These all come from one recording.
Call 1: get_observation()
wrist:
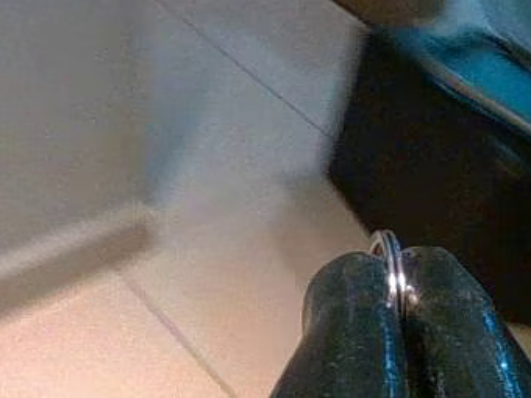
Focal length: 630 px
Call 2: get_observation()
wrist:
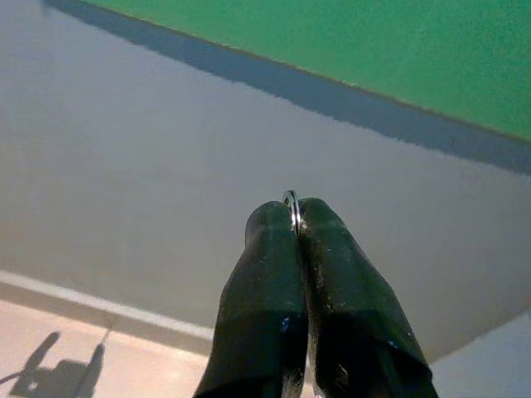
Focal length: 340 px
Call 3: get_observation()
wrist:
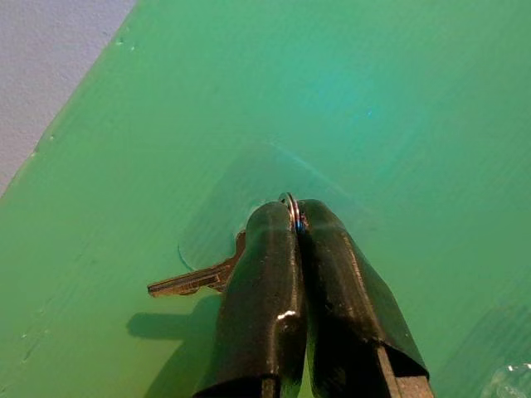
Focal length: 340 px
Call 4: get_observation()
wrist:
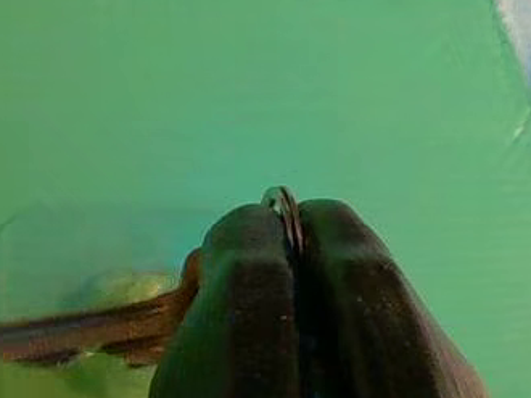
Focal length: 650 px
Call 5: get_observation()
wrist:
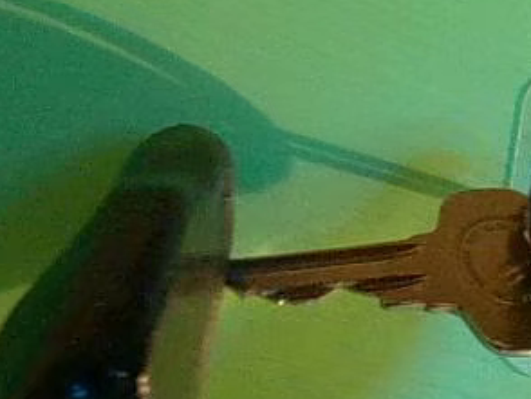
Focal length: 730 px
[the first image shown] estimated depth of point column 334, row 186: 1.142 metres.
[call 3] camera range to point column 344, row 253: 0.069 metres.
